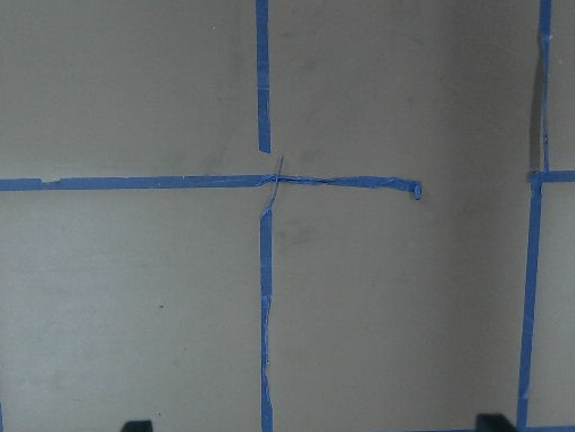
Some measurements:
[INFO] estimated depth of the surface at <244, 7>: 437mm
[INFO] the surface at <303, 265> z distance from camera: 463mm
[INFO] distance from the surface at <227, 79> to the surface at <244, 7>: 58mm
[INFO] the surface at <34, 192> range from camera: 441mm
[INFO] the surface at <227, 79> distance to camera: 442mm
[INFO] the surface at <28, 202> z distance from camera: 441mm
[INFO] the surface at <228, 122> to the surface at <303, 265> straight line: 139mm
[INFO] distance camera to the surface at <228, 122>: 446mm
